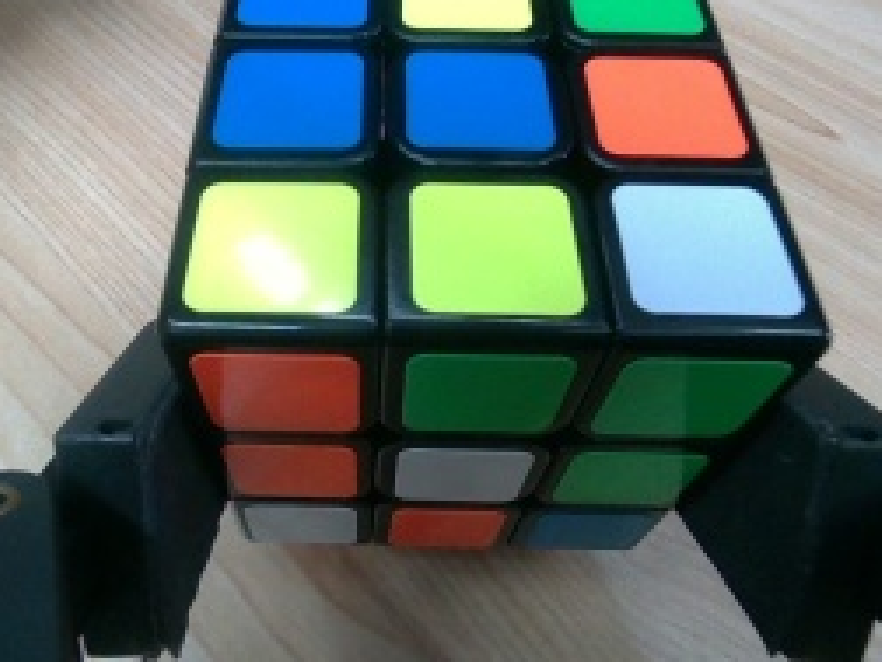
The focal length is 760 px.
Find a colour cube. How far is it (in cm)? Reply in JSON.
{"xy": [491, 316], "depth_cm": 5.6}
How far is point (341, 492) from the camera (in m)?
0.08
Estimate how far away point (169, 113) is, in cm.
18.3
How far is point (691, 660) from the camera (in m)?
0.11
